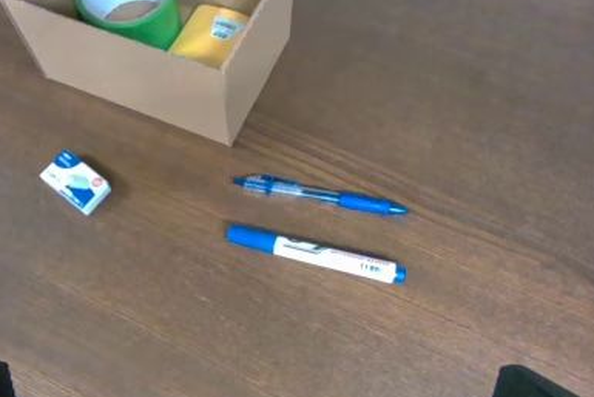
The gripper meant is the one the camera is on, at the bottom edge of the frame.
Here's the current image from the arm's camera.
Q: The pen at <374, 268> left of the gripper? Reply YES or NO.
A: NO
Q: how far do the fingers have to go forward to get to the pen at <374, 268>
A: 253 mm
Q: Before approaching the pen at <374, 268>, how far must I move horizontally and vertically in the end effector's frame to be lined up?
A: right 88 mm, down 131 mm
